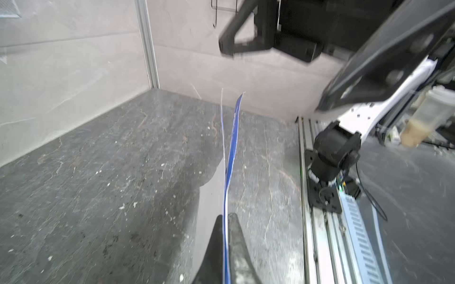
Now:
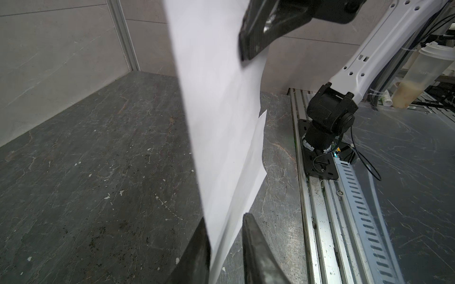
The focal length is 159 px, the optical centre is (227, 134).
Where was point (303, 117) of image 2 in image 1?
[309, 147]
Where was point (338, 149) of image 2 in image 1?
[344, 183]
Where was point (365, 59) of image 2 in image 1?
[371, 105]
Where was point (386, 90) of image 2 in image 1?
[394, 127]
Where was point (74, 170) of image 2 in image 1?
[95, 178]
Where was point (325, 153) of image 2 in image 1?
[330, 186]
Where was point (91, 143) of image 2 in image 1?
[111, 153]
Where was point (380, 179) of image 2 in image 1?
[386, 219]
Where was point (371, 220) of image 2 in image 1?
[373, 260]
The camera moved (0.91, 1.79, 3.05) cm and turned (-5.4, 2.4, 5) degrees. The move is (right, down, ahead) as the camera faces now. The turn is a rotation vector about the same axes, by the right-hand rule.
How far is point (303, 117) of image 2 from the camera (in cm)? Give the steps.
Match in image 1: (309, 147)
Lens distortion: small
Corrected for the turn = (309, 147) rotated by (5.4, -2.4, -5) degrees = (301, 125)
Shift in y = 125 - 117 = 8 px, too small to triangulate
Estimated depth ≈ 52.9 cm
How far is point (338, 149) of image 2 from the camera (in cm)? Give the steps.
Match in image 1: (344, 183)
Lens distortion: small
Corrected for the turn = (344, 183) rotated by (5.4, -2.4, -5) degrees = (335, 156)
Shift in y = 156 - 149 = 7 px, too small to triangulate
Estimated depth ≈ 42.5 cm
